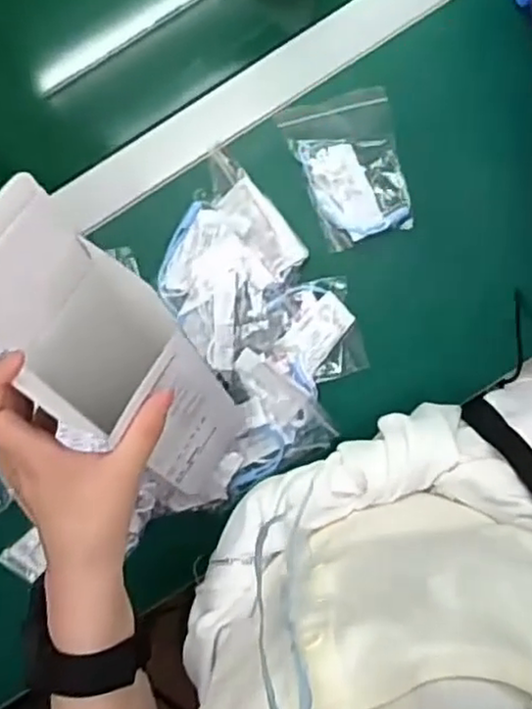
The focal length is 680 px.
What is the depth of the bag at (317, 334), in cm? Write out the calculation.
Opposite edges: (295, 285), (325, 382)
True span: about 8.7 cm
Span in the image = sqrt((325 - 295)^2 + (382 - 285)^2) = 102 px
Depth = focal length * true span / span in the image = 680 * 8.7 / 102 = 58.0 cm
